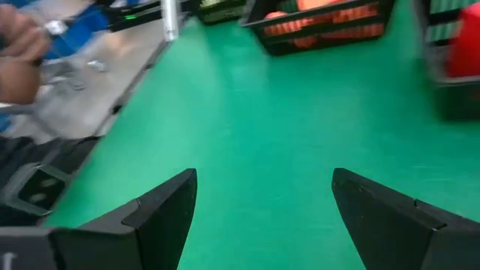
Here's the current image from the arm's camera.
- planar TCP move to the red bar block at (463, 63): Right 14 cm, then up 4 cm.
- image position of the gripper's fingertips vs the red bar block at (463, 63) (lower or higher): Lower.
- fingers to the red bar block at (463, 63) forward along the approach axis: 8 cm.
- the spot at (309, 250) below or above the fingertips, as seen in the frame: Below.
